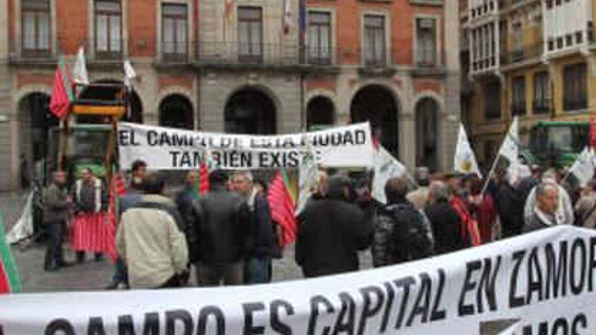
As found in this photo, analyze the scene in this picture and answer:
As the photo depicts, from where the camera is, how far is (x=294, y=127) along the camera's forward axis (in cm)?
3491

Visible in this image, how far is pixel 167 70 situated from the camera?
1335 inches

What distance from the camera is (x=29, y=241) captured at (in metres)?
14.8

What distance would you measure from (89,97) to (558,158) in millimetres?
18884

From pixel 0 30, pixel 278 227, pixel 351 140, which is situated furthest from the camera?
pixel 0 30

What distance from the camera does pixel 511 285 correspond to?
14.8ft

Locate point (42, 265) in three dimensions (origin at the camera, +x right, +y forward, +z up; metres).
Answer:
(-4.30, 12.16, -1.66)

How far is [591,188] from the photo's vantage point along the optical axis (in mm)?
8801

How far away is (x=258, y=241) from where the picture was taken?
7.48 m

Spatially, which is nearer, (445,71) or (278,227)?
(278,227)

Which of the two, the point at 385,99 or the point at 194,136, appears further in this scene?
the point at 385,99

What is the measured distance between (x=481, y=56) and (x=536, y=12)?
6863 millimetres

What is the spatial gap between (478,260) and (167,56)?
3117cm

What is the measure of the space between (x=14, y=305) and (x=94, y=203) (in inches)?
353

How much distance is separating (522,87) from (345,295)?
128 ft

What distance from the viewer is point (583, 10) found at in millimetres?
33117

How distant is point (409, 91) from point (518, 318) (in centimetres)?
3320

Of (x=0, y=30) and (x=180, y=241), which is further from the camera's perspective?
(x=0, y=30)

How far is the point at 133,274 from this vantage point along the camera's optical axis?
20.1 feet

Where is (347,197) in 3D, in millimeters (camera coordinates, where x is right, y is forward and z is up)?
(531, 7068, -310)

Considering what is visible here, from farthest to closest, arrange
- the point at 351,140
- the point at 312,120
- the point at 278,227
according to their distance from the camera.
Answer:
the point at 312,120 > the point at 351,140 > the point at 278,227

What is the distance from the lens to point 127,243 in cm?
622

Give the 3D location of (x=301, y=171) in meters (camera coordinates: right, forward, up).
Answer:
(0.09, 11.23, -0.06)
